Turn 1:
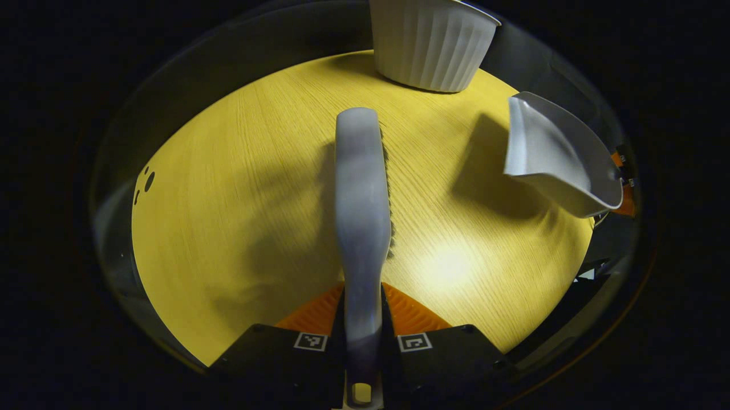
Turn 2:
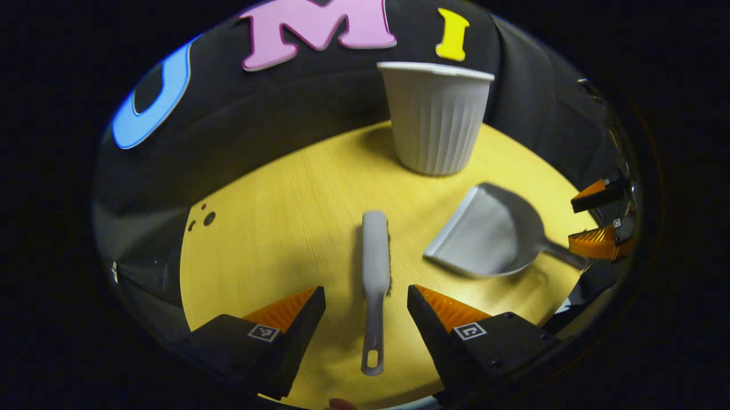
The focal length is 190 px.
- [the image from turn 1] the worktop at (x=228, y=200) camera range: 5.1 inches.
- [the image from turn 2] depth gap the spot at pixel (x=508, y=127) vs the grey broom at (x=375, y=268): 7.5 inches.
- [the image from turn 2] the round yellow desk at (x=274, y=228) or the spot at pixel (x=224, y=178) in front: The round yellow desk at (x=274, y=228).
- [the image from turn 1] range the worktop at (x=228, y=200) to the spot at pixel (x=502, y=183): 9.9 inches.
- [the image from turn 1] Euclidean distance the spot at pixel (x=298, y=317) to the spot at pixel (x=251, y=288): 2.5 inches.
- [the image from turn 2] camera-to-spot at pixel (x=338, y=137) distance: 17.1 inches.
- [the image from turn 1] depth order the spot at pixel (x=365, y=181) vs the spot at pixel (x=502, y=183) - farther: The spot at pixel (x=502, y=183).
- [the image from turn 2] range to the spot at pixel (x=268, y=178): 14.4 inches.
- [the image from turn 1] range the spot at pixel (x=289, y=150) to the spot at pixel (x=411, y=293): 6.4 inches.
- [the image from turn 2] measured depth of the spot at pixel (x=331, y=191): 12.5 inches.
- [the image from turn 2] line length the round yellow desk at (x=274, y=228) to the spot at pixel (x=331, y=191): 4.9 inches.
